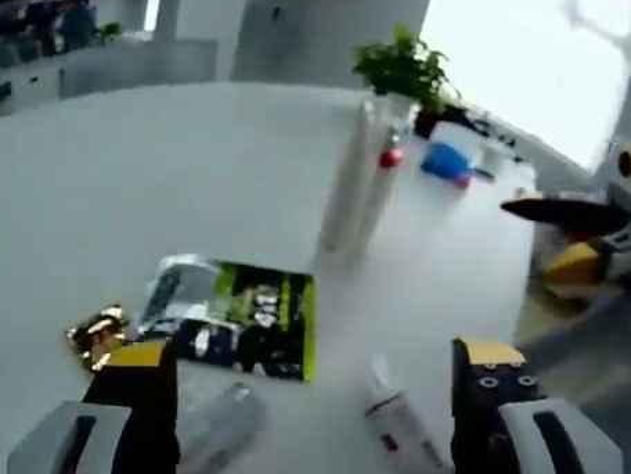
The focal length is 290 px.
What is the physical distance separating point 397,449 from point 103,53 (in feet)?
4.407

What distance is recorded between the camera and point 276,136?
0.620 meters

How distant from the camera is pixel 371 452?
17.6 centimetres

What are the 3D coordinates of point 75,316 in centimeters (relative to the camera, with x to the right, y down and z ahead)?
(-21.1, 7.6, 18.9)

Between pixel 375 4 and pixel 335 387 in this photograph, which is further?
pixel 375 4

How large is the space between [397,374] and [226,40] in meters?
2.960

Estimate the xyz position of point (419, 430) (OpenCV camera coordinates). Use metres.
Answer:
(0.076, 0.140, 0.169)

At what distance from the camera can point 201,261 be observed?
0.940 ft

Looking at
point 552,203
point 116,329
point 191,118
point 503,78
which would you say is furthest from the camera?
point 503,78

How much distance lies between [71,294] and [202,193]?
22.9 cm

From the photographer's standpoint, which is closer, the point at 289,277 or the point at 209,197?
the point at 289,277

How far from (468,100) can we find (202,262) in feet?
7.616

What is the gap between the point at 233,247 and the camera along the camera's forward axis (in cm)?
31.8

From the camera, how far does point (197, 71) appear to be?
1583mm

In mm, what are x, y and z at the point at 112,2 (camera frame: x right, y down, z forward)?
(-3329, -3803, 2746)

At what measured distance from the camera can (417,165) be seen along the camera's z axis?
699 millimetres

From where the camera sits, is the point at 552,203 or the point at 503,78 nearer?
the point at 552,203

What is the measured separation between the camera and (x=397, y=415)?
17.8 centimetres

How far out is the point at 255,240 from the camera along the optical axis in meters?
0.337

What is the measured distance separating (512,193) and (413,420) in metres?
0.864

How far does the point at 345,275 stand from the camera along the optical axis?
0.327m

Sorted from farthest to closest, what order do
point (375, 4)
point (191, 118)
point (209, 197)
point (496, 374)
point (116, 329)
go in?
point (375, 4) > point (191, 118) > point (209, 197) > point (116, 329) > point (496, 374)

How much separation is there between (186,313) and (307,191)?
28.0 centimetres
